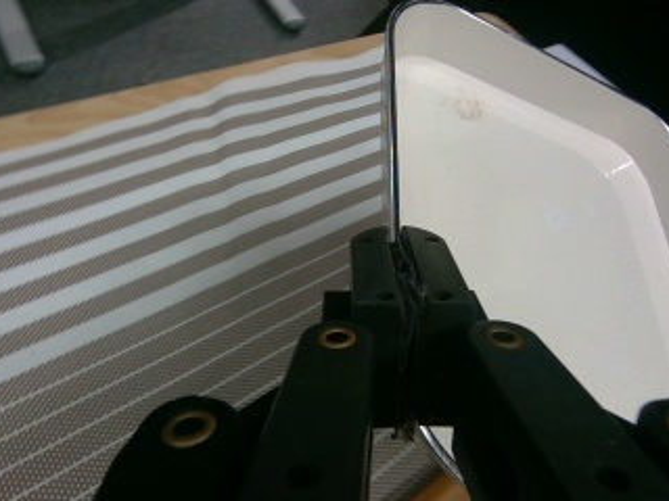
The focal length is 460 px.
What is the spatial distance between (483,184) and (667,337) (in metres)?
0.107

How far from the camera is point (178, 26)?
131.7 centimetres

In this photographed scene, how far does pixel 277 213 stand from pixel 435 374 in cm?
21.4

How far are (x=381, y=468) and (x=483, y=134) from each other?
16.6cm

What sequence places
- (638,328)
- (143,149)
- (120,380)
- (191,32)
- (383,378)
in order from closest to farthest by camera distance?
(383,378), (638,328), (120,380), (143,149), (191,32)

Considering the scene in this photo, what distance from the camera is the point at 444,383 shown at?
80 millimetres

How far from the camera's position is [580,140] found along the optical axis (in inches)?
9.36

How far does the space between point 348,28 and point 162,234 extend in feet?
4.665

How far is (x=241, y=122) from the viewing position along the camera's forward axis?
1.048 feet

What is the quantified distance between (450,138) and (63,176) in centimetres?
22.3

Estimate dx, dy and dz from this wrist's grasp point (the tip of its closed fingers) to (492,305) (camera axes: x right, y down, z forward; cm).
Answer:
(4.6, 1.3, 5.7)

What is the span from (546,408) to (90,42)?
4.772 feet

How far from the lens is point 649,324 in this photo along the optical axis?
194 mm

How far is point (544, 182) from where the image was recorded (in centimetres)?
21.3

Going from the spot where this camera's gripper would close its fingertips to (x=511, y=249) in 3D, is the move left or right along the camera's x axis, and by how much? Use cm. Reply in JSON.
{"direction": "right", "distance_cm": 5.9}

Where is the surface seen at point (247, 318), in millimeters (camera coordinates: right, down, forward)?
(-46, 36, 243)

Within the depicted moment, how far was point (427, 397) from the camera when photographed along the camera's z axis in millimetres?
81

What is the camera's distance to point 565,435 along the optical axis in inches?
2.04

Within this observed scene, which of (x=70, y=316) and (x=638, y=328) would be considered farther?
(x=70, y=316)

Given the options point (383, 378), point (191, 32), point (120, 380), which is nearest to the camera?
point (383, 378)

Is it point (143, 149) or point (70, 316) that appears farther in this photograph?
point (143, 149)

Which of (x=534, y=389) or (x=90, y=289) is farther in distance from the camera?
(x=90, y=289)

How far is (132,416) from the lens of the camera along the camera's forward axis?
21.0 cm

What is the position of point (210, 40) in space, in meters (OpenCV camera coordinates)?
(-0.356, -0.603, 1.311)

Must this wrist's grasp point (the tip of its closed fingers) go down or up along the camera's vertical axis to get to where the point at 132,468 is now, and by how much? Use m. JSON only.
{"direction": "down", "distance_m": 0.017}

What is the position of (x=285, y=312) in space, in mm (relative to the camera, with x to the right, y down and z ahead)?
(-26, 34, 248)

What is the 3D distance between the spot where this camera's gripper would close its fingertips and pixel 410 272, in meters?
0.019
